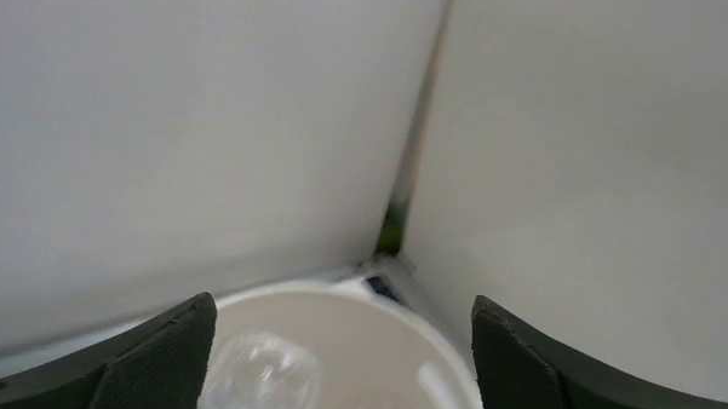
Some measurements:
forward gap from fingertips along the tool axis to the bottle located at column 257, row 407 (centimetres) = 4
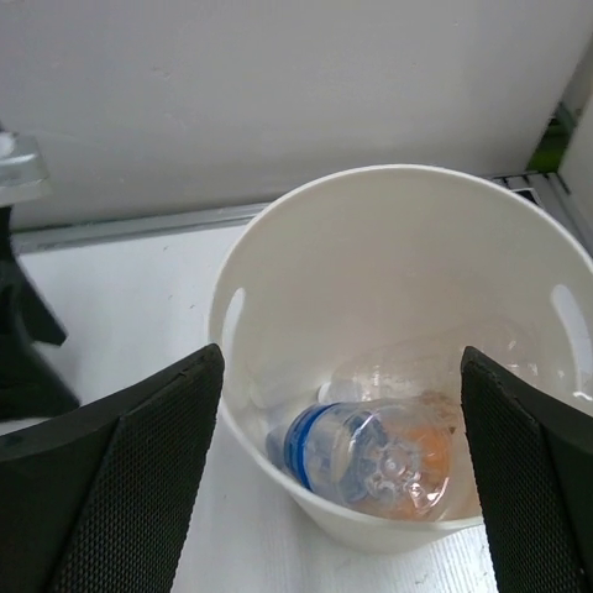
forward gap from fingertips along the tool axis to the bottle located at column 376, row 457 (centimetres) = 5
